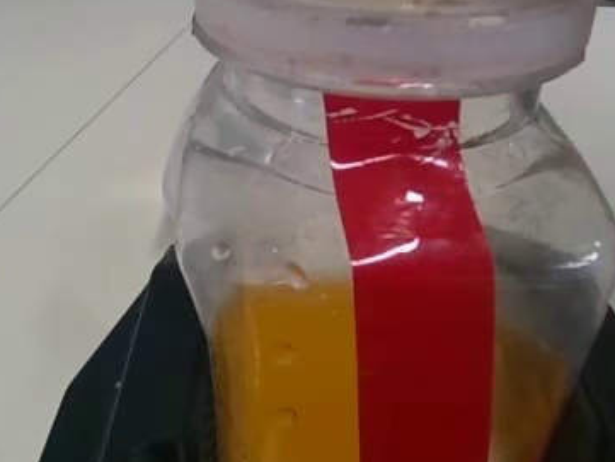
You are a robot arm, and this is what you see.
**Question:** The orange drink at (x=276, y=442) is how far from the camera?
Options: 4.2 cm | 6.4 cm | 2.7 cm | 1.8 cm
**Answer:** 6.4 cm

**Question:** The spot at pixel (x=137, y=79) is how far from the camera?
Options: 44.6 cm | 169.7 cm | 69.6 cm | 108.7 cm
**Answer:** 44.6 cm

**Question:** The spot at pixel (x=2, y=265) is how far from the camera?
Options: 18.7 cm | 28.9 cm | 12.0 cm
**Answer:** 28.9 cm

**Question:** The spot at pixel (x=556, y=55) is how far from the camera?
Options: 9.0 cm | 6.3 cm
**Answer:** 6.3 cm

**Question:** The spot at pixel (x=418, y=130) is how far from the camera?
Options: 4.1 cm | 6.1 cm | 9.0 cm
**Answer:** 6.1 cm

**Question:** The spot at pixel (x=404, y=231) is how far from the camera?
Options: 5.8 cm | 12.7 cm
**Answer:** 5.8 cm

